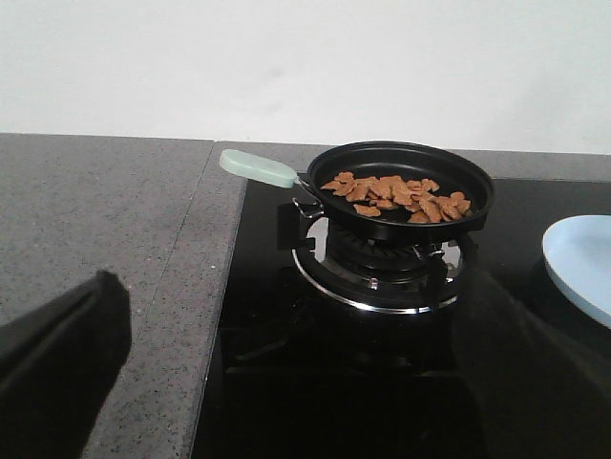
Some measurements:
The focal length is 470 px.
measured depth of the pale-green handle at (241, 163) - 368 mm.
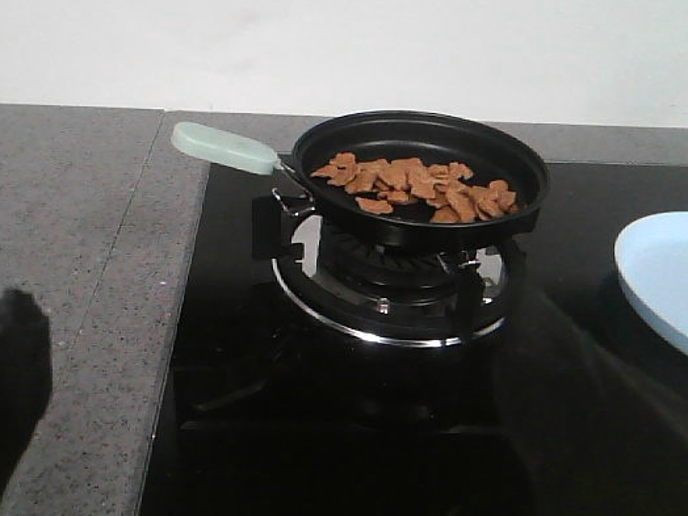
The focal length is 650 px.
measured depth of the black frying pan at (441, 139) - 487 mm.
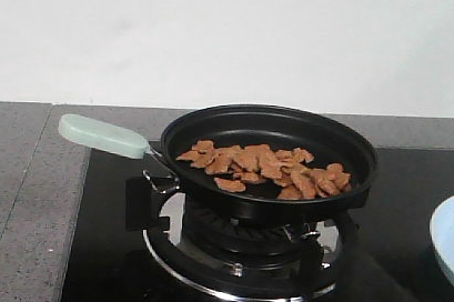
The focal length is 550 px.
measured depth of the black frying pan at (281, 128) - 489 mm.
